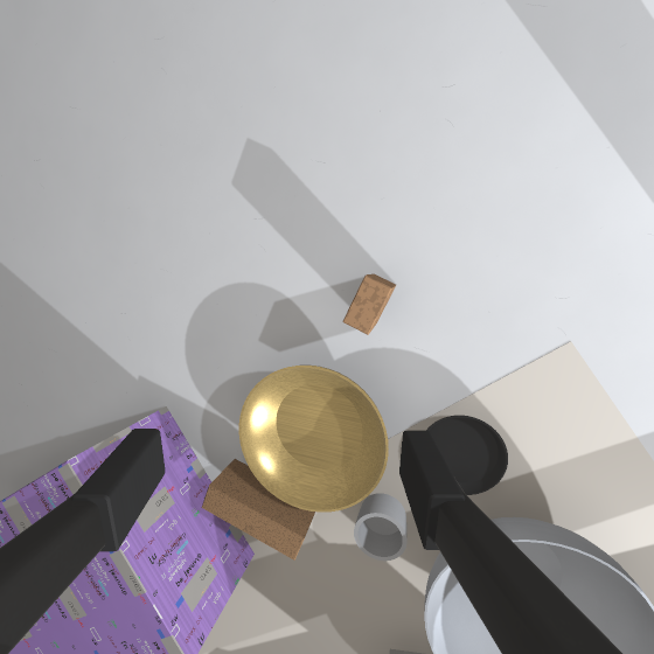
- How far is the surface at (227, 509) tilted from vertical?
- 90°.
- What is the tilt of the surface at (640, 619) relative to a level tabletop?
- 73°.
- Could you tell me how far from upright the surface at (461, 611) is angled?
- 48°.
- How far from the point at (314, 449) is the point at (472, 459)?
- 5 inches.
